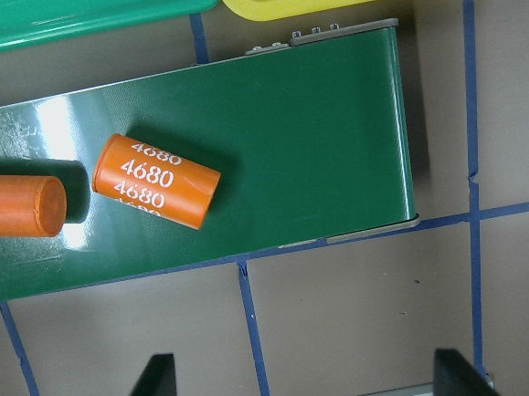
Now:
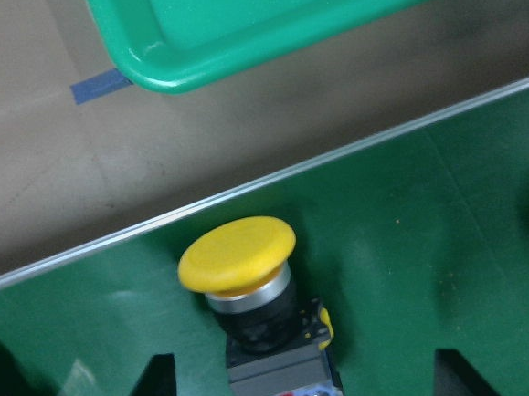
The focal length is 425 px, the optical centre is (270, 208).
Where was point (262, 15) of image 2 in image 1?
[20, 23]
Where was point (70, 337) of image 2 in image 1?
out of view
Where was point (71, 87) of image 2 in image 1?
out of view
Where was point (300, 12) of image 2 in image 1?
[36, 26]
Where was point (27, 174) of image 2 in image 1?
out of view
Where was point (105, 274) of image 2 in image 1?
out of view
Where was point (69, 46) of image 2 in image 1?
out of view
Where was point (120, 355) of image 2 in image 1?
out of view
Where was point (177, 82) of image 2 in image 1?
out of view
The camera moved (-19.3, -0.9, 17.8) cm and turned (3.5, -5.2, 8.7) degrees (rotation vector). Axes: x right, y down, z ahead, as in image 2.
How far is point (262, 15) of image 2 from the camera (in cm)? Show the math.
Same point in image 1: (20, 23)
Lens distortion: small
With the camera's turn undone = (20, 23) rotated by (-3.5, 5.2, -8.7) degrees = (53, 95)
Disparity in x = 53 - 262 = -209 px
Pixels from centre = 53 - 270 = -217 px
Depth = (focal length * move right - pixels from centre * move ahead) / disparity = (425 * (-19.3) - (-217) * 17.8) / (-209) = (-8202.5 - (-3862.6)) / (-209) = -4339.9 / (-209) = 20.8 cm
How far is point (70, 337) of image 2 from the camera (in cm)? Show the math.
Same point in image 1: out of view, so can't triangulate
Depth: about 16.5 cm
